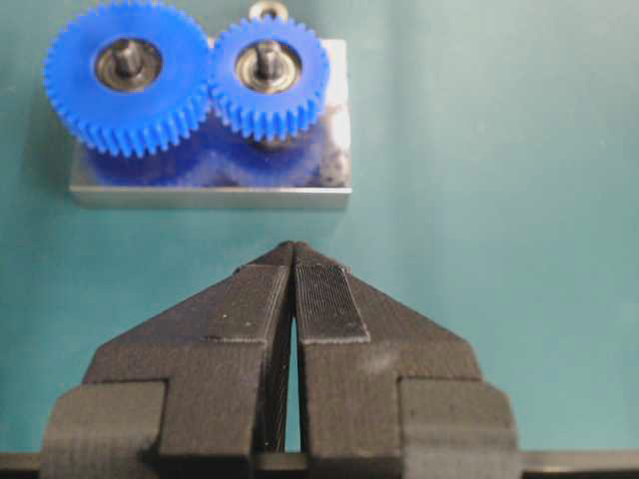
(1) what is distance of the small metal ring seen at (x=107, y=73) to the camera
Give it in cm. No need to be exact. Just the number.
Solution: 31
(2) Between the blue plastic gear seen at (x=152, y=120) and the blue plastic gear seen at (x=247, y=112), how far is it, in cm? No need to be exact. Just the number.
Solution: 5
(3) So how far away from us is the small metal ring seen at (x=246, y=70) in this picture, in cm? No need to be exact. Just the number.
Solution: 31
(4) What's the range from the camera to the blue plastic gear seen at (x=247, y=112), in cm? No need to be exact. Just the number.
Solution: 30
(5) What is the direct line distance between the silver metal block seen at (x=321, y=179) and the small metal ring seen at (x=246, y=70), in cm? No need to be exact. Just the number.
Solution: 7
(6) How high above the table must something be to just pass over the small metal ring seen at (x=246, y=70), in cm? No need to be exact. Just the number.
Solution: 7
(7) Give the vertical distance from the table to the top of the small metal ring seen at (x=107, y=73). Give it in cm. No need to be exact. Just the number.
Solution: 6
